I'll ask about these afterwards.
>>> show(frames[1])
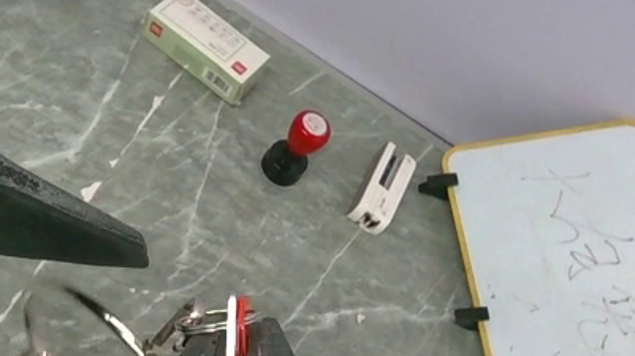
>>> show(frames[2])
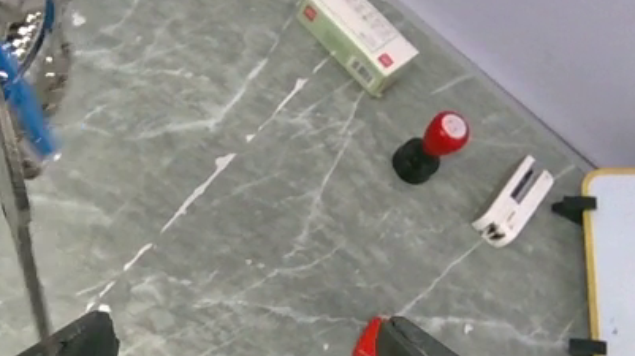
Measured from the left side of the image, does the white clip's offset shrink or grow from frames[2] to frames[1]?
shrink
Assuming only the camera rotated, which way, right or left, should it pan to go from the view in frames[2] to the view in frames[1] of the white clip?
right
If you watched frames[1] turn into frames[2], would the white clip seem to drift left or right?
right
